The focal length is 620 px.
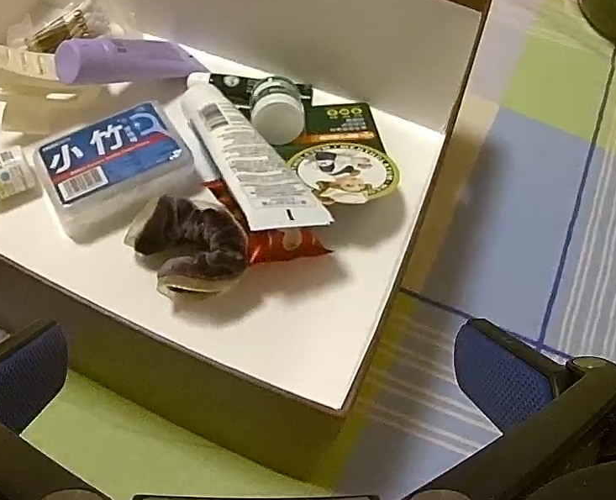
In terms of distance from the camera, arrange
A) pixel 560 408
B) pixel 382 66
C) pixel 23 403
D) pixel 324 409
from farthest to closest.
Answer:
pixel 382 66 → pixel 324 409 → pixel 23 403 → pixel 560 408

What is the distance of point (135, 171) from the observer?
1.109 feet

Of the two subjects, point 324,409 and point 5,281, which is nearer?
point 324,409

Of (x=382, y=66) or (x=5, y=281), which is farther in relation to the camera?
(x=382, y=66)

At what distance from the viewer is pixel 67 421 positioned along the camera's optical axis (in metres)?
0.292

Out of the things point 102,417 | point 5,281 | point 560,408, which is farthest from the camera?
point 102,417

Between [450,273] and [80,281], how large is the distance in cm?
20.9

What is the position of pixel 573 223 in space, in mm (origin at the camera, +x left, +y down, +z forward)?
(-172, -14, 382)

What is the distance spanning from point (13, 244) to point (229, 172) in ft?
0.454

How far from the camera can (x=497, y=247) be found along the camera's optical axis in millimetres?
368

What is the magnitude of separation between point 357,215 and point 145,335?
19.6 centimetres

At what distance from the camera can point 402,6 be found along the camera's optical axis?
13.29 inches

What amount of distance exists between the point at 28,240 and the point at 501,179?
11.65 inches

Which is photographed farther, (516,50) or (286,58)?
(516,50)

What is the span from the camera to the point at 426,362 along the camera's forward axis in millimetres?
328

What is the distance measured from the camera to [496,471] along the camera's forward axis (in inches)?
2.68

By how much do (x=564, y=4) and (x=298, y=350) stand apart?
1.302ft

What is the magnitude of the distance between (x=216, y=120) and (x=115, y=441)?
0.602 ft

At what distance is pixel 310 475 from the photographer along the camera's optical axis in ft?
0.895

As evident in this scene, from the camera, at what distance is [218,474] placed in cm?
28.8

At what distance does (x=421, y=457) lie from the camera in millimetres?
301

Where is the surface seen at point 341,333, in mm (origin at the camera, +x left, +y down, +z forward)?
(-18, 44, 331)

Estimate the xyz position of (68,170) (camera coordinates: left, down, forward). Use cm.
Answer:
(13.4, -4.3, 33.4)
